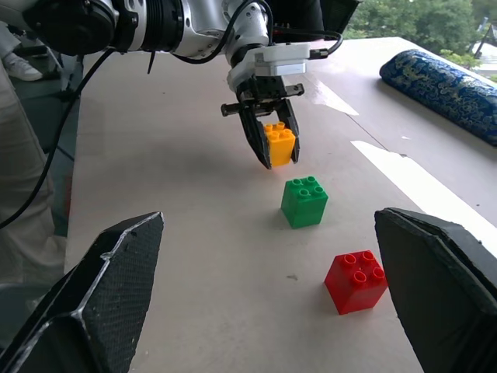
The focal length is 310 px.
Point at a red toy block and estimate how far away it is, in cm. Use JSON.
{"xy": [356, 284], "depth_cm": 20.4}
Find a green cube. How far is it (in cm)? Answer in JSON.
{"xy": [304, 201], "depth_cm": 26.2}
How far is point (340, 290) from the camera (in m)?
0.219
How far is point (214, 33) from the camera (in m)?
0.315
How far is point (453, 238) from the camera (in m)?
0.069
